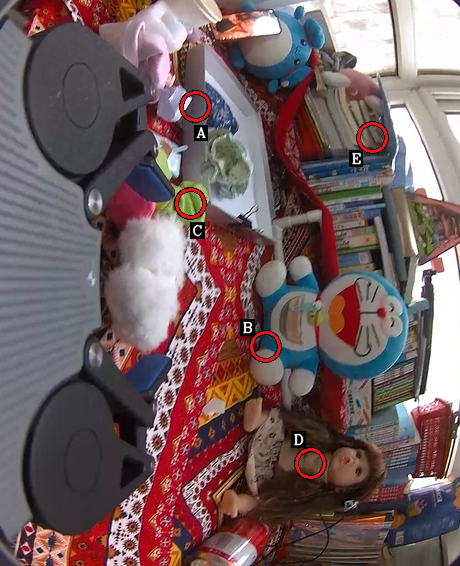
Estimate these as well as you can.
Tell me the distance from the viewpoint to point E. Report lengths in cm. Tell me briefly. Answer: About 49.6 cm from the camera.
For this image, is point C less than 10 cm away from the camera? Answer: No
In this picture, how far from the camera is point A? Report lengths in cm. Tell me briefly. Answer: Close to 27.0 cm.
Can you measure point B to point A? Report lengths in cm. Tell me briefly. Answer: Roughly 35.1 cm.
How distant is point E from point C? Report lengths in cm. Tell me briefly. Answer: roughly 54.9 cm
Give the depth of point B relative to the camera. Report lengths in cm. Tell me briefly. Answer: Roughly 39.5 cm.
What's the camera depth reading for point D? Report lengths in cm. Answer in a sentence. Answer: It's roughly 30.7 cm from the lens.
